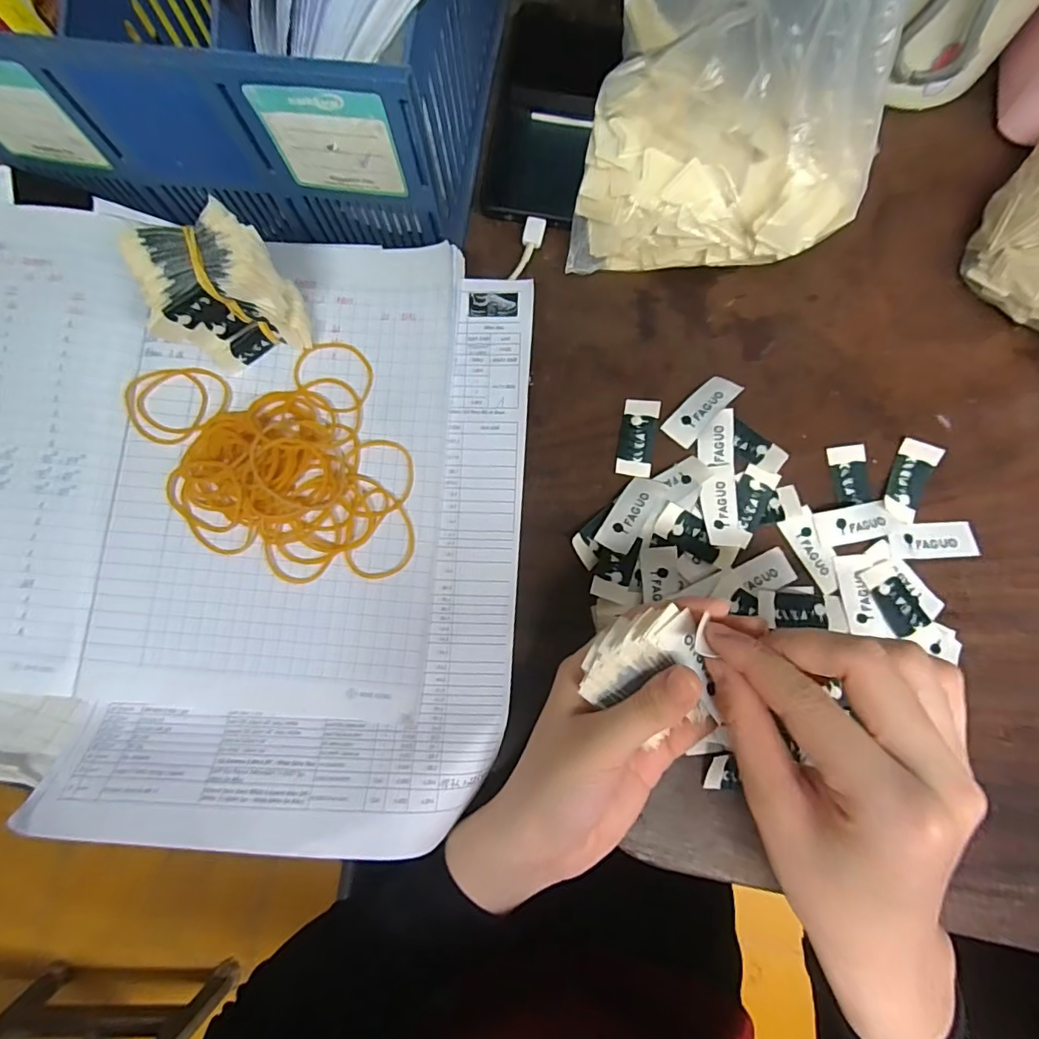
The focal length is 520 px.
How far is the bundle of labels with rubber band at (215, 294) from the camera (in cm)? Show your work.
Opposite edges: (209, 197), (267, 353)
Actual size ≈ 8.0 cm
Apparent size = √((267 − 209)² + (353 − 197)²) = 166 px
Distance from the camera = focal length × actual size / apparent size = 520 × 8.0 / 166 = 25.1 cm
